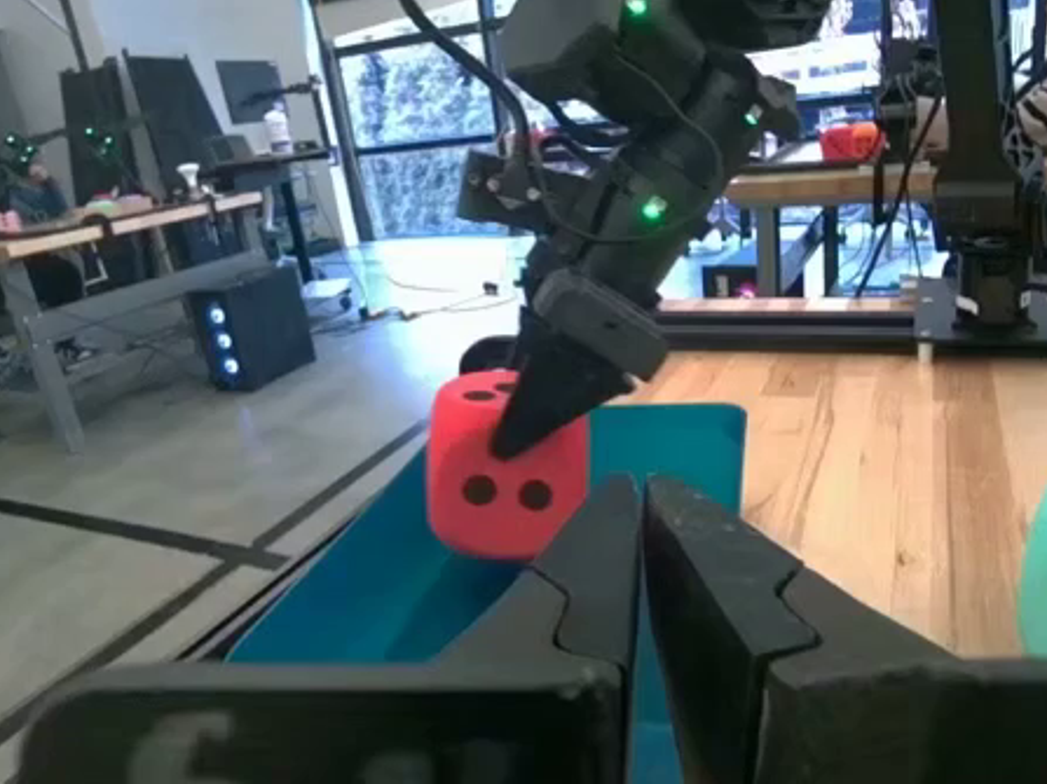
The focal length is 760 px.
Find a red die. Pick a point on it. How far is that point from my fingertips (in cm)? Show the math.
Where the fingertips would meet: pixel (646, 502), depth ~ 11.0 cm
Red die: pixel (502, 504), depth ~ 37.1 cm
Ahead = object depth - fingertip depth = 37.1 - 11.0 = 26.1 cm
Right of the fingertips ~ -4.6 cm
Down from the fingertips ~ 4.7 cm
Total distance = sqrt(ahead**2 + right**2 + down**2) = sqrt(26.1**2 + (-4.6)**2 + 4.7**2) = 26.9 cm
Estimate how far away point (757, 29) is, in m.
0.340
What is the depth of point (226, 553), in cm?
216.6
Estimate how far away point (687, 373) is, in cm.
70.1
